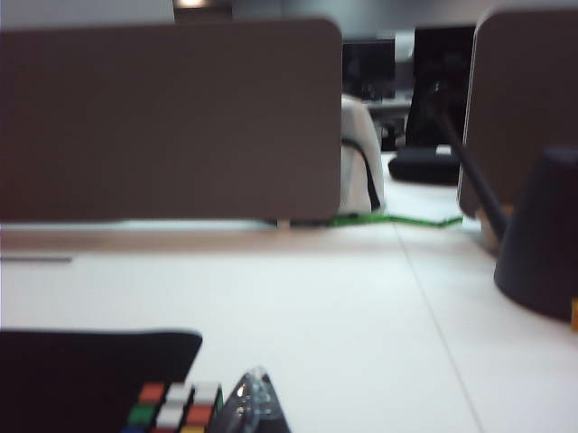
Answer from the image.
Q1. Camera distance of the point at (x=172, y=262)?
A1. Close to 629 millimeters.

Q2. Which one is farther, camera-wise: the point at (x=155, y=290) or the point at (x=369, y=23)?
A2. Farther: the point at (x=369, y=23)

Q3. Give me the range from the camera to the point at (x=414, y=115).
A3. Looks like 3095 millimeters.

Q4. From the camera, how far is the point at (x=536, y=198)?
A4. About 473 millimeters from the camera.

Q5. If I'm looking through this camera, how far away is the point at (x=88, y=108)?
A5. I'd estimate 684 millimeters.

